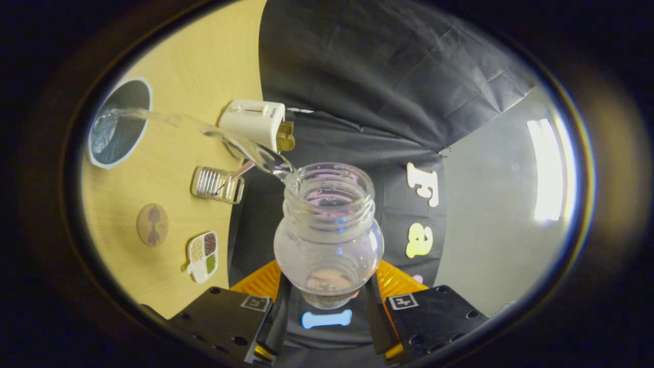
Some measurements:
depth at the point at (307, 66) - 0.566 meters
the point at (251, 279) depth from viewpoint - 0.090 meters
the point at (304, 262) to the point at (307, 66) straight line - 0.863 meters
camera depth of the point at (416, 150) - 1.119 meters
distance camera to the point at (304, 262) - 0.085 meters
viewer distance to the point at (469, 199) - 1.026 meters
distance between the point at (311, 290) and the point at (416, 150) - 1.296 meters
nearer item, the point at (423, 119) vs the point at (311, 290) - the point at (311, 290)
